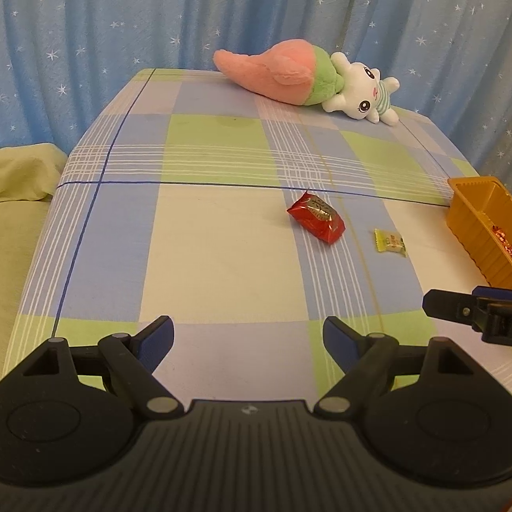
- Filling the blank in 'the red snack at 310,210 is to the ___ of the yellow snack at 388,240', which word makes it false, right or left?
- Right.
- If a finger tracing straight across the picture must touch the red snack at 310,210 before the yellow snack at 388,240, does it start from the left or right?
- Left.
